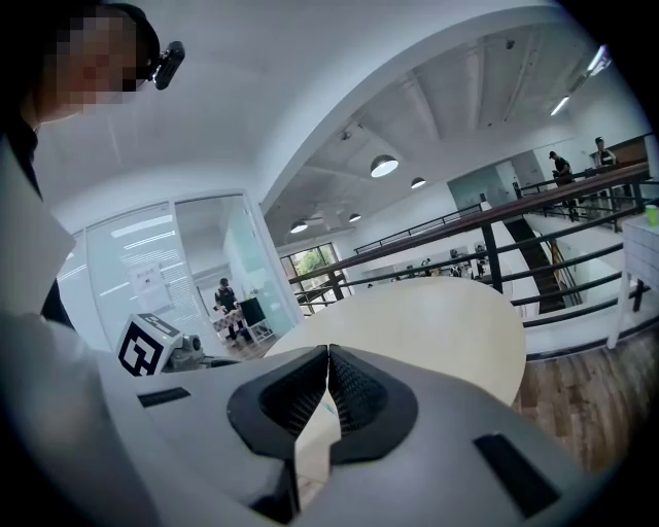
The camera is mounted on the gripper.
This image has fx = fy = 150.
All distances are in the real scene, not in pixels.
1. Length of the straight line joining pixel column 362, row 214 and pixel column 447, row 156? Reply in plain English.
roughly 415 cm
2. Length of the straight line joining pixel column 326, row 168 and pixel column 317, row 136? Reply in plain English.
roughly 295 cm
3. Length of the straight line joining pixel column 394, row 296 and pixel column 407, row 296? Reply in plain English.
roughly 8 cm
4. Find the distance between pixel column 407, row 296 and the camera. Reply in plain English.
Looks like 70 cm.
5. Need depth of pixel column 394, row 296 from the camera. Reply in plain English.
Depth: 76 cm.
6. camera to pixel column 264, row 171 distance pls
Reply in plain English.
It's about 173 cm away.
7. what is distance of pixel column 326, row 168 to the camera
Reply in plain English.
372 cm.
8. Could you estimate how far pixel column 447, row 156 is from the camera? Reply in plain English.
It's roughly 406 cm from the lens.
